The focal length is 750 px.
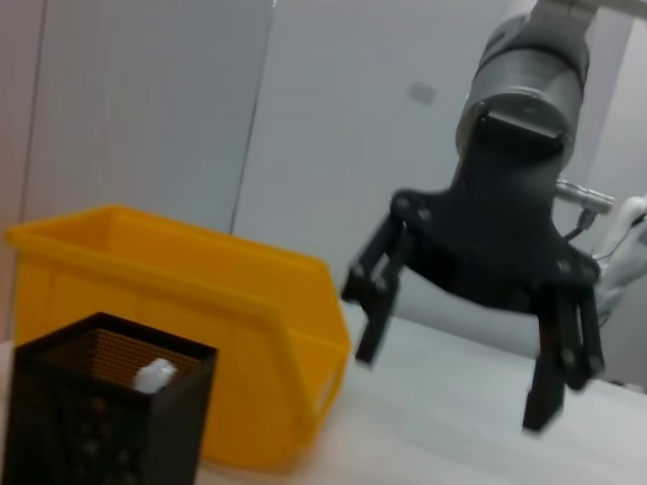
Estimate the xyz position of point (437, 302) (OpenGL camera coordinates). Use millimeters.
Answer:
(138, -73, -910)

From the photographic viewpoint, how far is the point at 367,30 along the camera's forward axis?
0.883 m

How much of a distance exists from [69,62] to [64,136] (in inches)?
2.29

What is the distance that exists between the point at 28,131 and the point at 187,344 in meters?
0.265

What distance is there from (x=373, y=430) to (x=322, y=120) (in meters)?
0.447

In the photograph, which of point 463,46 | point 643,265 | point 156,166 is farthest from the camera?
point 643,265

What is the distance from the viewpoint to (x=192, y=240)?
58.1 centimetres

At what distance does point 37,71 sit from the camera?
0.550 meters

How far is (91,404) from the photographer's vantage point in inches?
12.70

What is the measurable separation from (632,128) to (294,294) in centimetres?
212.8

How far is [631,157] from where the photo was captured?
2424mm

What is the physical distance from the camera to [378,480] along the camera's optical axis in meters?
0.508

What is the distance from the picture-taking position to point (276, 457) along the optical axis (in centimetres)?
46.9

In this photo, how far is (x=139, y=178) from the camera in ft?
2.361

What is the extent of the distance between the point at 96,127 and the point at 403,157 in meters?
0.387

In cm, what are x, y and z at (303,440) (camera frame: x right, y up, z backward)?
(-1.2, -12.3, -46.3)

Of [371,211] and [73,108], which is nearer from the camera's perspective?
[73,108]

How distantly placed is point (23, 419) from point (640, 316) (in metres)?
2.271

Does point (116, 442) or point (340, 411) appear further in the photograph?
point (340, 411)

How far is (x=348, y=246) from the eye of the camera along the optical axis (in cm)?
93.0

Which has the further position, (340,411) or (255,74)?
(255,74)

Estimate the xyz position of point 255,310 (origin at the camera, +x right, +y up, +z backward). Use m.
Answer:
(-0.040, -0.040, -0.441)

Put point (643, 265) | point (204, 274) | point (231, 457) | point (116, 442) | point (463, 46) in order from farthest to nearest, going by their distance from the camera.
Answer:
1. point (643, 265)
2. point (463, 46)
3. point (204, 274)
4. point (231, 457)
5. point (116, 442)
